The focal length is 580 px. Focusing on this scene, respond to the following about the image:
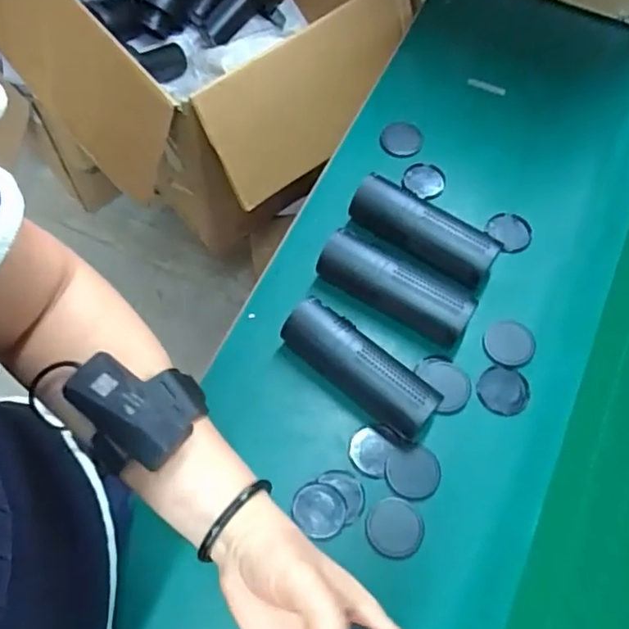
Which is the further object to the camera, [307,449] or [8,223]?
[307,449]

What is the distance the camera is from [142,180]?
0.853 meters

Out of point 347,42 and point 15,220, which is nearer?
point 15,220

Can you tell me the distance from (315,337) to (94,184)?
1075 millimetres

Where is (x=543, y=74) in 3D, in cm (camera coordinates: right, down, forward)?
(30.1, -31.7, 80.1)

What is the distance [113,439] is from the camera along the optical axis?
1.017 ft

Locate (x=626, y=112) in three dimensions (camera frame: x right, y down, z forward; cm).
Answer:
(40.0, -25.9, 78.6)

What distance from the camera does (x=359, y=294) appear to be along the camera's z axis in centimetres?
62.1

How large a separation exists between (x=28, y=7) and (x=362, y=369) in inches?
29.01

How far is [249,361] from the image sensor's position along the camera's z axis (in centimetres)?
60.0

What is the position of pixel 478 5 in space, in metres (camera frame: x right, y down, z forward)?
(0.235, -0.445, 0.866)

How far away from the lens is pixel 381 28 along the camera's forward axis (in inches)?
33.60

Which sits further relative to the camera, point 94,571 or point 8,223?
point 94,571

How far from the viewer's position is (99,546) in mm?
423

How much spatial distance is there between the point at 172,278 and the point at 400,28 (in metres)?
0.898

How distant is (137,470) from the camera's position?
1.107 ft

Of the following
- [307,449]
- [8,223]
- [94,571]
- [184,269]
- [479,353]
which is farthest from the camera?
[184,269]

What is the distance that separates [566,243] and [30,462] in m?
0.603

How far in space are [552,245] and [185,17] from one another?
0.800 m

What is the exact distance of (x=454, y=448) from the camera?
0.577m

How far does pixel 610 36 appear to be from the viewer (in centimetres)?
83.9

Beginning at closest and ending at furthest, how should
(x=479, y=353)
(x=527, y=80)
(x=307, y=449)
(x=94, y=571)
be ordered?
(x=94, y=571) < (x=307, y=449) < (x=479, y=353) < (x=527, y=80)

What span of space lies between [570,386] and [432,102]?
1.314ft
